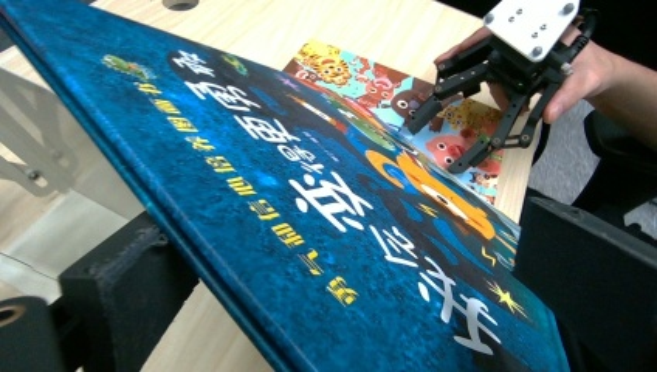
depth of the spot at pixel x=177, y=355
25.3 centimeters.

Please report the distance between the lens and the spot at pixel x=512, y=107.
28.8 centimeters.

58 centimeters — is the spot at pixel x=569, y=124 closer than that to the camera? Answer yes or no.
No.

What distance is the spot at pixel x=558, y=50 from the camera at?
24.3 centimeters.

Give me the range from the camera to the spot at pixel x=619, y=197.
51.0 centimeters.

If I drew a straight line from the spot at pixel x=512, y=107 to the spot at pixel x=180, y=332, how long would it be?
32.9 centimeters.

